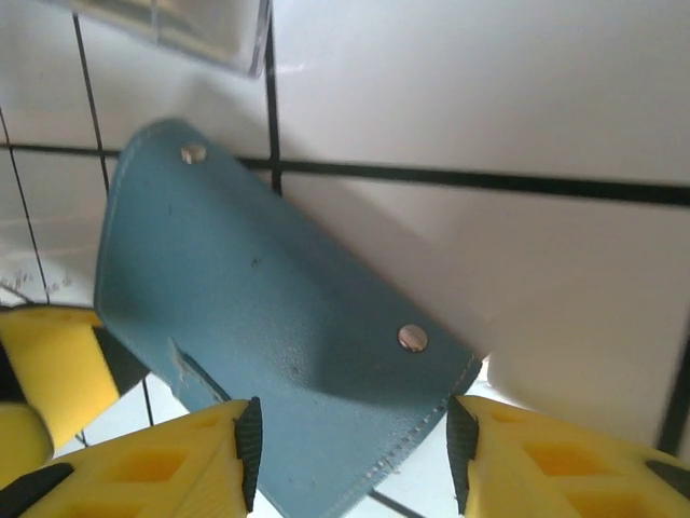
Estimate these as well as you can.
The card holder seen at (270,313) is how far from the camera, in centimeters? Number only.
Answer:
10
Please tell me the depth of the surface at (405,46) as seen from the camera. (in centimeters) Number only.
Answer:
9
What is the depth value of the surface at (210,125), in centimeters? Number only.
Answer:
13
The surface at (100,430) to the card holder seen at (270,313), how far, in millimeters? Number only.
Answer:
234
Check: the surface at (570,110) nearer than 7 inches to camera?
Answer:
yep
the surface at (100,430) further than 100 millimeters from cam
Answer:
yep
